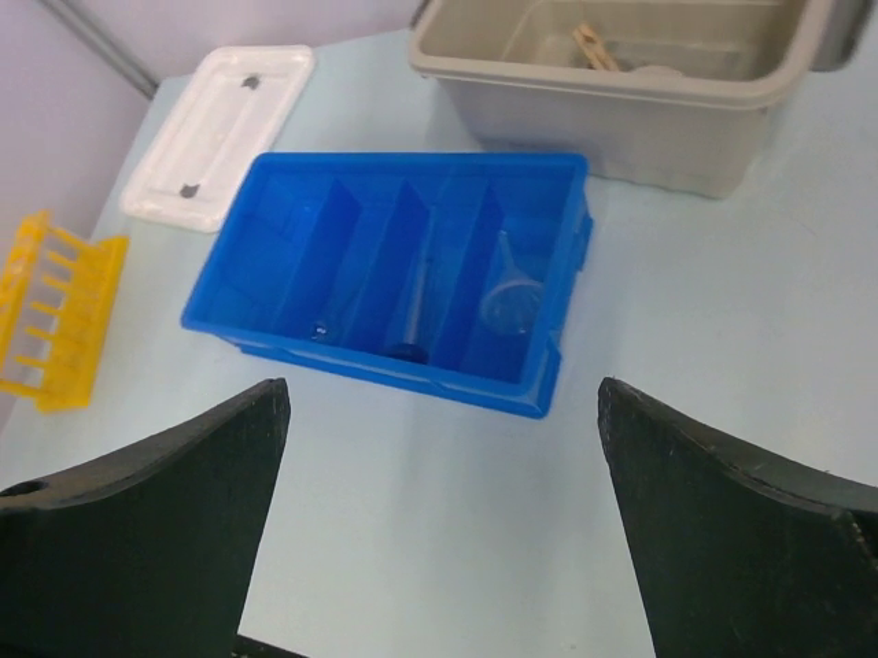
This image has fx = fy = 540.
the blue divided tray at pixel column 309, row 280 horizontal offset from tool tip	left 130 mm
the blue divided tray at pixel column 309, row 280 depth	519 mm
